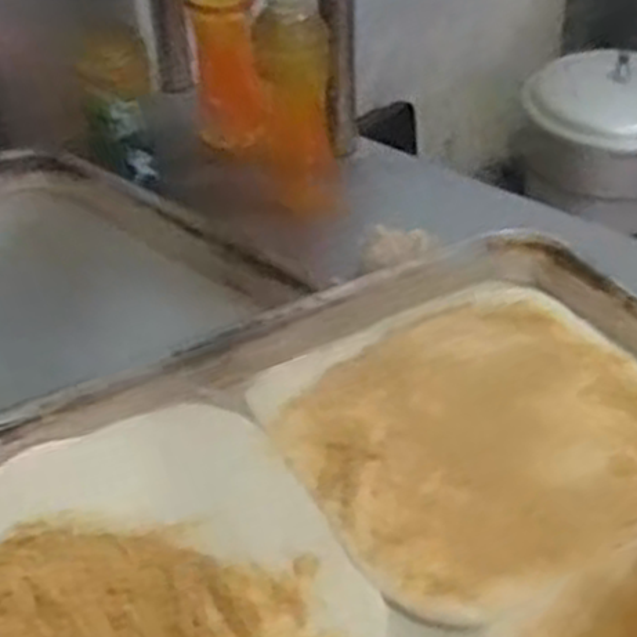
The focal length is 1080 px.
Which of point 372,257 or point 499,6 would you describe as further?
point 499,6

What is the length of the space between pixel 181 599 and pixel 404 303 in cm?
21.8

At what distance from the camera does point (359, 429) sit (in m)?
0.535

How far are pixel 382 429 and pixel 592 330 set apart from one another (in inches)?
5.28

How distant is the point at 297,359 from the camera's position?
57.2 cm

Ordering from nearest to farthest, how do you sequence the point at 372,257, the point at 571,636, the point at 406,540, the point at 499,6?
the point at 571,636 → the point at 406,540 → the point at 372,257 → the point at 499,6

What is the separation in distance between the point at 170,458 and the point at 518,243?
0.778 feet

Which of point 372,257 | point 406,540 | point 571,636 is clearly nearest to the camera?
point 571,636

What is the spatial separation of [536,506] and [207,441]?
0.533 ft

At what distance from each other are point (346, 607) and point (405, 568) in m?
0.032

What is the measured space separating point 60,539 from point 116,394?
99 millimetres

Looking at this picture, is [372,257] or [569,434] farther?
[372,257]

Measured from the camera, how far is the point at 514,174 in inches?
74.79

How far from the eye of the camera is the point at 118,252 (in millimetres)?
707

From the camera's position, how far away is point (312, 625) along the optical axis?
0.444 m

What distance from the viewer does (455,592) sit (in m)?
0.452

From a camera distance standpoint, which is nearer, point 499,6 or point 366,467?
point 366,467

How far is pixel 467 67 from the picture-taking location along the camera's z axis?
1843 mm

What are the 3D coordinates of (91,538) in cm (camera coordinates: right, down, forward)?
(-9.6, 9.4, 46.3)

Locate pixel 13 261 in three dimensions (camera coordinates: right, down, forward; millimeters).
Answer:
(-194, -35, 707)

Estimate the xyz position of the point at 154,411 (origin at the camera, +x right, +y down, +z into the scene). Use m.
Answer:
(-0.082, 0.047, 0.548)

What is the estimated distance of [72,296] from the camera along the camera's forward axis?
0.705 meters

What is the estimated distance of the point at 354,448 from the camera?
20.51 inches
